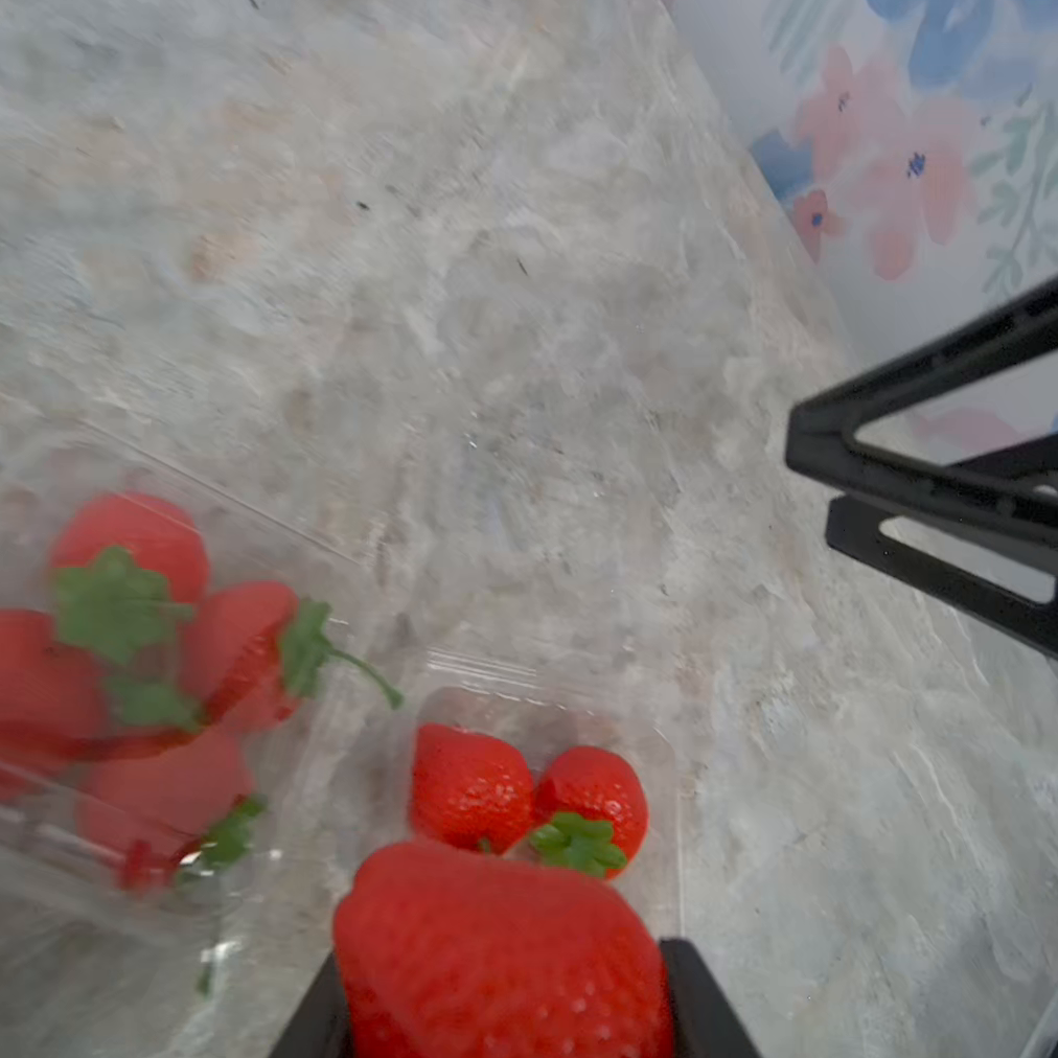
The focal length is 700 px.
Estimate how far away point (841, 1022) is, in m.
0.275
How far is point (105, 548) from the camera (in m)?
0.178
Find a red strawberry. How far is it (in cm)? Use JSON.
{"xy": [502, 974], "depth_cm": 7.2}
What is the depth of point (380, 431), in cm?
27.2
